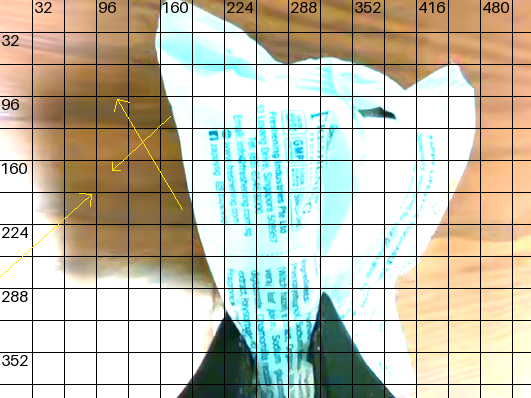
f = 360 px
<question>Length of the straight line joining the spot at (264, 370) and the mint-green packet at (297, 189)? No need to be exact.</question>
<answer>I get 33 mm.</answer>
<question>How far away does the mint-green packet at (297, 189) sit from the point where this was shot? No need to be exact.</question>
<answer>The mint-green packet at (297, 189) sits about 68 mm away.</answer>
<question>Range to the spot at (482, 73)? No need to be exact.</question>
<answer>131 mm.</answer>
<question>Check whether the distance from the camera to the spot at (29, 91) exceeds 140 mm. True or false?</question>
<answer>false</answer>
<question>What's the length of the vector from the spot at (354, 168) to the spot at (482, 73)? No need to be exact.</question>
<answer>I get 91 mm.</answer>
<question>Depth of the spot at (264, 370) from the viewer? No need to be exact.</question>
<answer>63 mm.</answer>
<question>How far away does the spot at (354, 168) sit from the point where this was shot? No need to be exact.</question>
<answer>77 mm, roughly.</answer>
